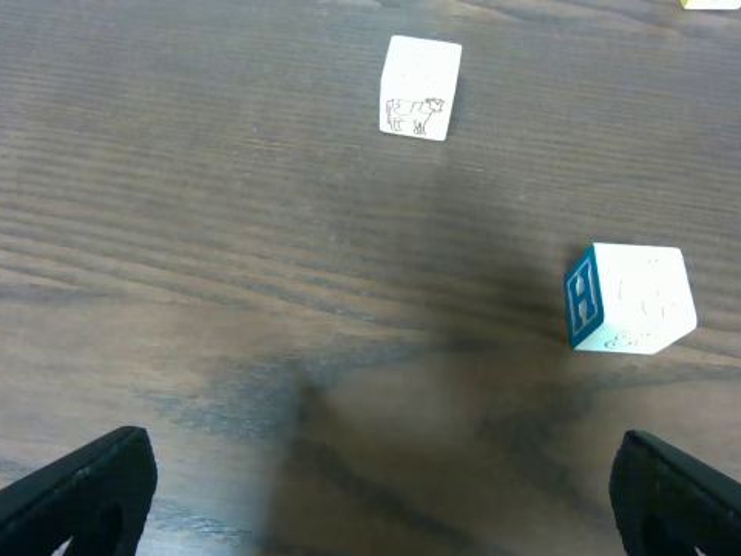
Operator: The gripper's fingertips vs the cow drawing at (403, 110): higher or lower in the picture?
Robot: In the picture, the gripper's fingertips appear lower than the cow drawing at (403, 110).
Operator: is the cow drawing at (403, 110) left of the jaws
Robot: No
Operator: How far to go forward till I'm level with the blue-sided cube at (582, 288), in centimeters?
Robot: Looks like 8.9 cm.
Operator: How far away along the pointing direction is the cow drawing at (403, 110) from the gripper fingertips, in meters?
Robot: About 0.153 m, forward only.
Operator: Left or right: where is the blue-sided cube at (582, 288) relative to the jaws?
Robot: Right!
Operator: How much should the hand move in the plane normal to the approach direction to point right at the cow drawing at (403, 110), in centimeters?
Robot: It's 1.1 cm to the right and 4.3 cm up.
